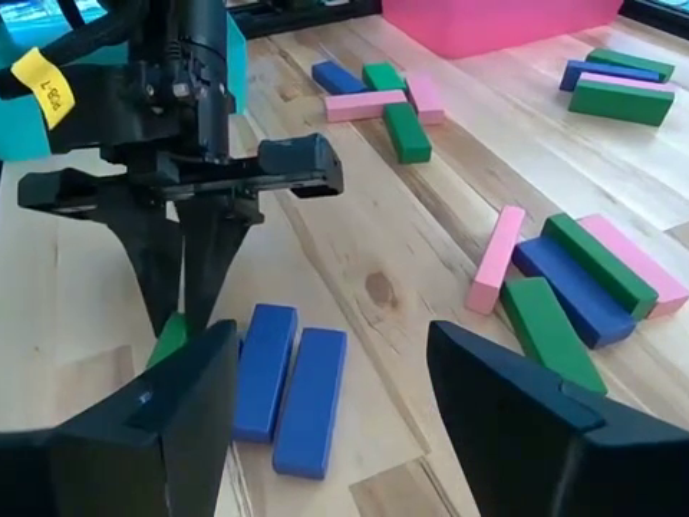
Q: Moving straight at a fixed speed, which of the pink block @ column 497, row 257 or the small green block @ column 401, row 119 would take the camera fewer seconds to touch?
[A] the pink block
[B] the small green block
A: [A]
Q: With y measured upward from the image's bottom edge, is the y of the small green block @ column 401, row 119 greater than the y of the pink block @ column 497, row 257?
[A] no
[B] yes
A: [B]
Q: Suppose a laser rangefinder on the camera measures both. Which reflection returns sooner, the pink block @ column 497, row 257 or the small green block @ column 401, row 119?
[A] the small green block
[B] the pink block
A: [B]
